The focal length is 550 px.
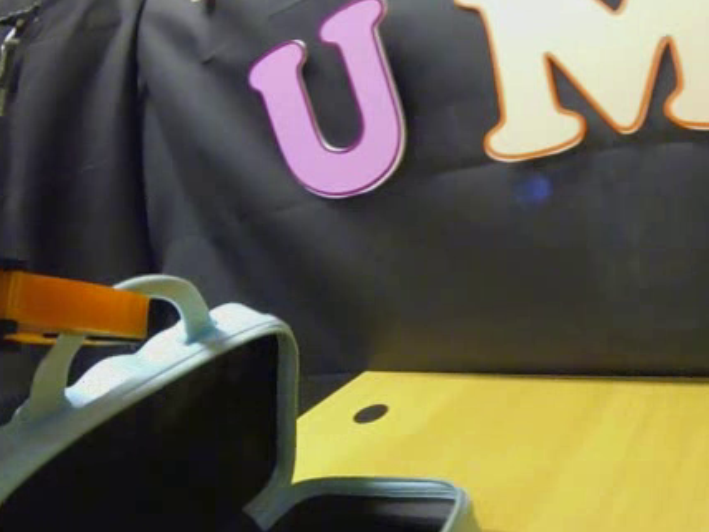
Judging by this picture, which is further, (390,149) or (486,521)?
(390,149)

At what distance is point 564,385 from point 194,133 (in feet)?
2.764

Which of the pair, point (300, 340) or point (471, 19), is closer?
point (471, 19)

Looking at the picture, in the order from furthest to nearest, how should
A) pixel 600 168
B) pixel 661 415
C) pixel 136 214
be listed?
pixel 136 214
pixel 600 168
pixel 661 415

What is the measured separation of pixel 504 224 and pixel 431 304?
0.575ft

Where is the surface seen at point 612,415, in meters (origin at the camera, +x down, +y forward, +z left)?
(0.193, 0.536, -0.293)

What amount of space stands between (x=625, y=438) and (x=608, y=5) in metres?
0.593

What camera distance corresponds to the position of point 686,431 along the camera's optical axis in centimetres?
45.2

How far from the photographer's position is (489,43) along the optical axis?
2.034 ft

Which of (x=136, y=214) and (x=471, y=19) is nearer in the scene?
(x=471, y=19)

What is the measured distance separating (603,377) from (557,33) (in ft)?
1.702

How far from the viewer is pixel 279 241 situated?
2.988ft

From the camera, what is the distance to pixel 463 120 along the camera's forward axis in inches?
25.97

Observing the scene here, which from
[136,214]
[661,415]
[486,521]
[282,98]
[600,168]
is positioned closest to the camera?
[486,521]

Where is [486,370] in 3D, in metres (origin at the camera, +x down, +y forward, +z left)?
(0.173, 0.745, -0.191)

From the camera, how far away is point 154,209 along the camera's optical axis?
44.52 inches

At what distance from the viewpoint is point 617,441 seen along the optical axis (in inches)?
18.97

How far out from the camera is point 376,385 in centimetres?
83.4

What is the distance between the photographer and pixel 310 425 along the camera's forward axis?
0.772 m

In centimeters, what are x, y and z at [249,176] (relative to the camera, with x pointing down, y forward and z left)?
(-17.9, 91.5, 19.1)

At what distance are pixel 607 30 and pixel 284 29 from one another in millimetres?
506

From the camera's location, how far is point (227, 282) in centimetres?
102.8

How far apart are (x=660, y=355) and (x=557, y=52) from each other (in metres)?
0.462
